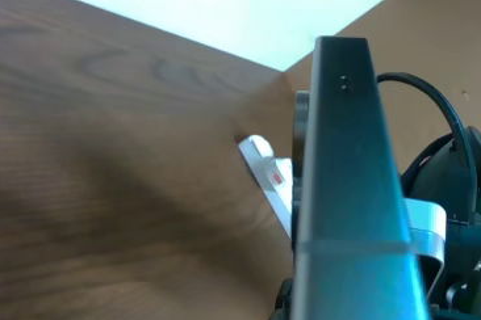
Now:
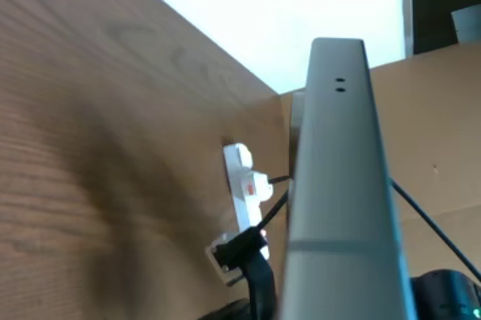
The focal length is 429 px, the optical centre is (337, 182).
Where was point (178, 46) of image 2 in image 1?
[156, 58]
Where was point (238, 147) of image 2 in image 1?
[253, 140]
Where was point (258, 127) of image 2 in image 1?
[269, 111]
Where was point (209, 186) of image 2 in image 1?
[235, 189]
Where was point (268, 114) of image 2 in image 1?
[276, 94]
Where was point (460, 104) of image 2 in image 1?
[472, 16]
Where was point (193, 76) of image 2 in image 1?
[183, 83]
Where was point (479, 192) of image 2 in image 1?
out of view
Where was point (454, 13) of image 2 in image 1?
out of view
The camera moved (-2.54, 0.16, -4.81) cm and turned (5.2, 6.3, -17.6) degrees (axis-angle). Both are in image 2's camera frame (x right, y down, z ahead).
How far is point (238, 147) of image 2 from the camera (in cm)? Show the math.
In image 1: (253, 140)
Lens distortion: small
Corrected for the turn = (253, 140) rotated by (-5.2, -6.3, 17.6) degrees = (215, 147)
Disparity in x = 215 - 238 = -23 px
Pixels from centre = 215 - 337 = -122 px
Depth = (focal length × move right - pixels from centre × move ahead) / disparity = (429 × (-2.54) - (-122) × (-4.81)) / (-23) = (-1089.66 - 586.82) / (-23) = -1676.48 / (-23) = 72.9 cm
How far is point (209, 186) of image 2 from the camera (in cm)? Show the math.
In image 1: (235, 189)
Lens distortion: small
Corrected for the turn = (235, 189) rotated by (-5.2, -6.3, 17.6) degrees = (181, 189)
Disparity in x = 181 - 209 = -28 px
Pixels from centre = 181 - 337 = -156 px
Depth = (focal length × move right - pixels from centre × move ahead) / disparity = (429 × (-2.54) - (-156) × (-4.81)) / (-28) = (-1089.66 - 750.36) / (-28) = -1840.02 / (-28) = 65.7 cm
